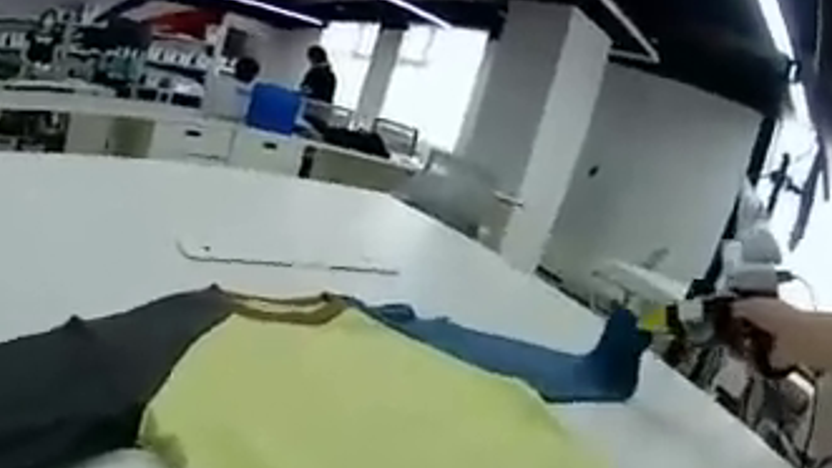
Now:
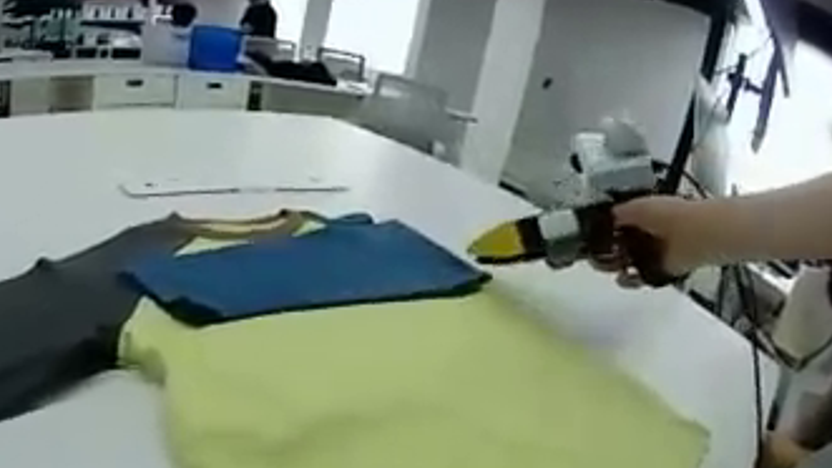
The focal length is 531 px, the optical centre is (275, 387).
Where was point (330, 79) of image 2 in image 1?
[384, 150]
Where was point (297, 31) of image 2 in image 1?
[355, 98]
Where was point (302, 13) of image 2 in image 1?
[362, 81]
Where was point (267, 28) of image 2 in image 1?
[326, 93]
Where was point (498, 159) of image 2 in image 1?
[538, 246]
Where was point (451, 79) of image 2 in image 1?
[501, 161]
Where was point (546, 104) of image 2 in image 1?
[590, 193]
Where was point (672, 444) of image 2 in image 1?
out of view
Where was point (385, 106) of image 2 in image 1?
[434, 184]
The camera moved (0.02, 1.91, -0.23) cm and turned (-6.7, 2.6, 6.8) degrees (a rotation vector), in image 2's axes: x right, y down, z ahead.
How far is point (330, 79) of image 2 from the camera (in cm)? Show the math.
In image 1: (384, 150)
Lens distortion: too large to triangulate
Depth by eye: about 263.6 cm
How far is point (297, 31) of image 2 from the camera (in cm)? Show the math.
In image 1: (355, 98)
Lens distortion: too large to triangulate
Depth by eye: about 554.4 cm
